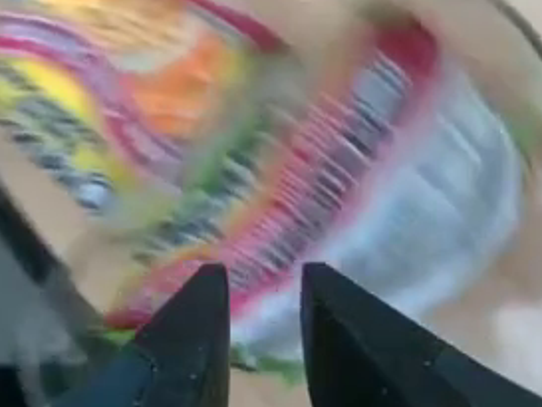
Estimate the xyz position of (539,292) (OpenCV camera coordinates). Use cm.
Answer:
(9.9, 3.3, 25.2)

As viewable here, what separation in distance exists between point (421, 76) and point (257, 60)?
102mm

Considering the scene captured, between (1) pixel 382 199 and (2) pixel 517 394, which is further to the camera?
(1) pixel 382 199

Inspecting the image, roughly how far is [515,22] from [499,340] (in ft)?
0.396

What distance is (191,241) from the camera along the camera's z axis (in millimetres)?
193

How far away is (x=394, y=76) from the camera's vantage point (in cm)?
16.5

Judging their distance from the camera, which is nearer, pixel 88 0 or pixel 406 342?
pixel 406 342

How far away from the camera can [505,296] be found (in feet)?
0.839

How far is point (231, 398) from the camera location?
0.290 metres

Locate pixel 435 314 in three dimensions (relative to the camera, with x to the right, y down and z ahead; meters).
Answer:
(0.064, 0.044, 0.263)

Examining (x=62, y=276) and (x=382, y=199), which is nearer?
(x=382, y=199)

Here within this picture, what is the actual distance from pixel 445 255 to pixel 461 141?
34 mm

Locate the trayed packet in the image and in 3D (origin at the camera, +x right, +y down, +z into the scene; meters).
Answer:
[376, 193], at (0.027, -0.003, 0.172)

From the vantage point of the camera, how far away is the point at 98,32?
0.258 metres

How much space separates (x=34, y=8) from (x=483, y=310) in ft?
0.727

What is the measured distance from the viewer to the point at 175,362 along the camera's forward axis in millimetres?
69

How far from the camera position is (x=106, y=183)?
269mm

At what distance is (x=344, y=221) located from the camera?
175 mm
